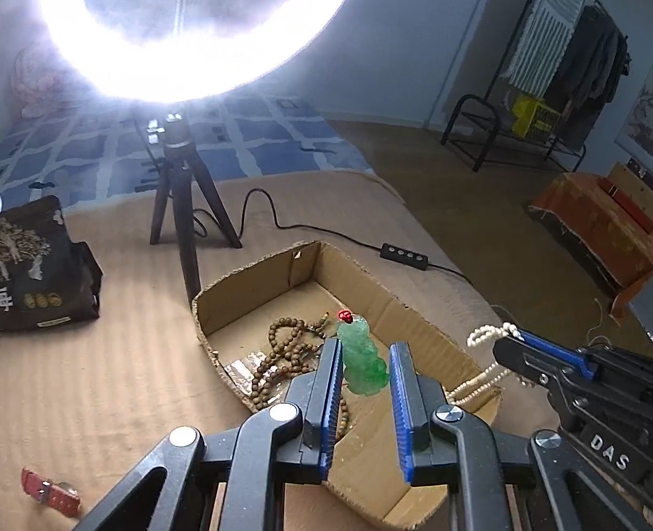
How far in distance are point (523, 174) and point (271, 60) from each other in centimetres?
215.1

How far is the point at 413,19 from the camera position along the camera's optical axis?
1.34 metres

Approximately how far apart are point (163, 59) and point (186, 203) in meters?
0.14

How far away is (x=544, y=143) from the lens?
1778mm

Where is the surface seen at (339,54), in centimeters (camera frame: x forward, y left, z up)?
(140.0, -3.7, 106.1)

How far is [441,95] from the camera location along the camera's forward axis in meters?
1.79

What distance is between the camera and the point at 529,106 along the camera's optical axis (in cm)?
155.0

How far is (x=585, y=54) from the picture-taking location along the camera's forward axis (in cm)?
120.8

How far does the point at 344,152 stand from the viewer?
2.266 ft

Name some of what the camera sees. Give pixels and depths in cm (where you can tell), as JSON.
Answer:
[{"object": "ring light", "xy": [193, 12]}, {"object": "red strap", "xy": [51, 493]}, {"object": "cardboard box", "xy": [416, 315], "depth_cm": 30.8}, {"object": "green pendant", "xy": [363, 365]}, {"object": "brown bead string", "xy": [283, 352]}]

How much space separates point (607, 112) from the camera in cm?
190.9

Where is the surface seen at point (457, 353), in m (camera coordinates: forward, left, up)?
(0.286, -0.123, -0.085)

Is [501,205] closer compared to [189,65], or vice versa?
[189,65]

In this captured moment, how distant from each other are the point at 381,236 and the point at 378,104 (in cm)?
152.3

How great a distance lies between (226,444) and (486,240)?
1.27 meters

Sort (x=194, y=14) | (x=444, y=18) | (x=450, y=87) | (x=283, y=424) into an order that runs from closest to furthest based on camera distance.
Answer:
(x=283, y=424)
(x=194, y=14)
(x=444, y=18)
(x=450, y=87)

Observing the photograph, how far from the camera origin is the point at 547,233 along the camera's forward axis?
52.46 inches

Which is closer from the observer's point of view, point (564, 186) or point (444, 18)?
point (564, 186)
